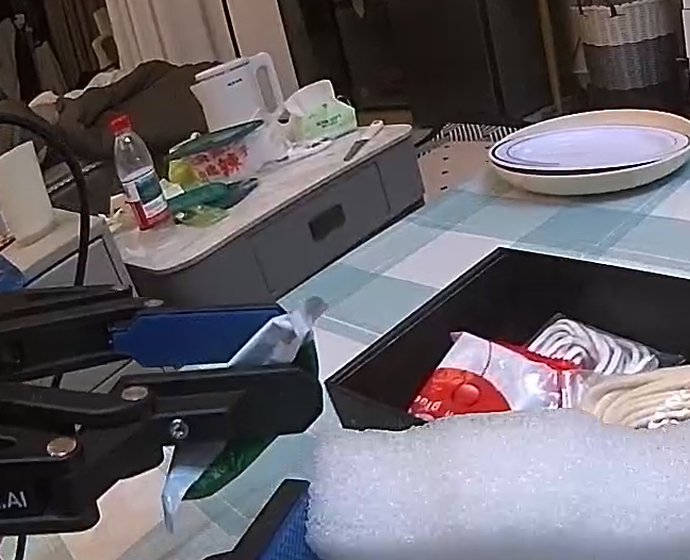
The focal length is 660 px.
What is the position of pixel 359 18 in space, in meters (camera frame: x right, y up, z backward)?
(0.003, 1.156, -2.782)

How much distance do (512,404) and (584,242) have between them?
0.241 m

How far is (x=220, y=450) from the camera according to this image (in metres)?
0.168

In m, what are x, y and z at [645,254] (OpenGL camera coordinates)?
(0.203, 0.019, -0.411)

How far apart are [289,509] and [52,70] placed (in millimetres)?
5058

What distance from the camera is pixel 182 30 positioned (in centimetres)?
357.9

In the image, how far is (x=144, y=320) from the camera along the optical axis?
8.23 inches

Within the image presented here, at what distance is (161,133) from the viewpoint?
6.403 feet

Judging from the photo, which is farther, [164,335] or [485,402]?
[485,402]

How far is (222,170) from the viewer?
1315 mm

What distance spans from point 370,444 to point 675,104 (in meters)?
2.201

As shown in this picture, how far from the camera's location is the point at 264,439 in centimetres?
17.3

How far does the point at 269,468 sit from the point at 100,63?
4257 mm

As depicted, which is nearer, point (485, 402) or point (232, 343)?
point (232, 343)

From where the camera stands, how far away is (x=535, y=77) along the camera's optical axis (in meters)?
2.353

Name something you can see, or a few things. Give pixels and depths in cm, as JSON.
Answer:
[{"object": "white foam block", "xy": [571, 496], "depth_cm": 9.2}]

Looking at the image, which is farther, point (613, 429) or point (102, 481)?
point (102, 481)

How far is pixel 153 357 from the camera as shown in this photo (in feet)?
0.696
